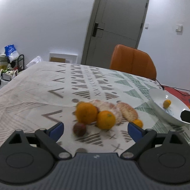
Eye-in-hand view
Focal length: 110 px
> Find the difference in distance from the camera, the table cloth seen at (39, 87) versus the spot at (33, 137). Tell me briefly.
20.2 centimetres behind.
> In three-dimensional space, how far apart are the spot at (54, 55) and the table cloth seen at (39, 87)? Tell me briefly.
Looks like 151.1 centimetres.
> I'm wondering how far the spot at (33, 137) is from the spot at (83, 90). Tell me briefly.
~23.6 centimetres
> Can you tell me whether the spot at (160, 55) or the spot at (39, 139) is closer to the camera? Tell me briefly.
It's the spot at (39, 139).
